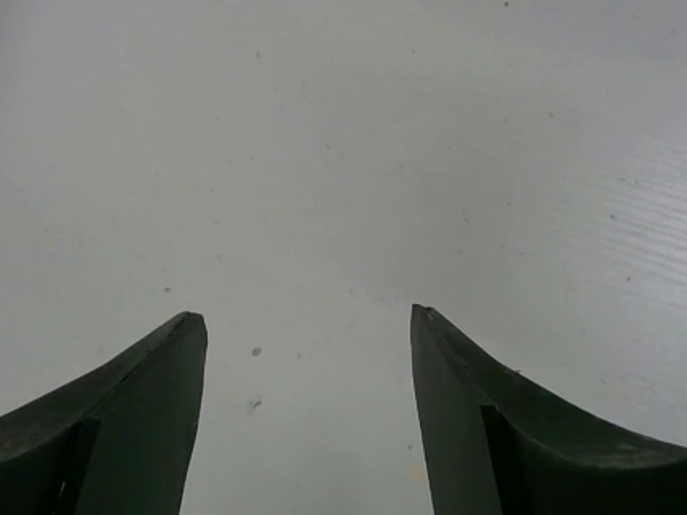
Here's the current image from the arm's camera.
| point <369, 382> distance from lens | 30.6 centimeters. |
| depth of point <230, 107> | 37.1 centimeters. |
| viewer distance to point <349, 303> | 31.8 centimeters. |
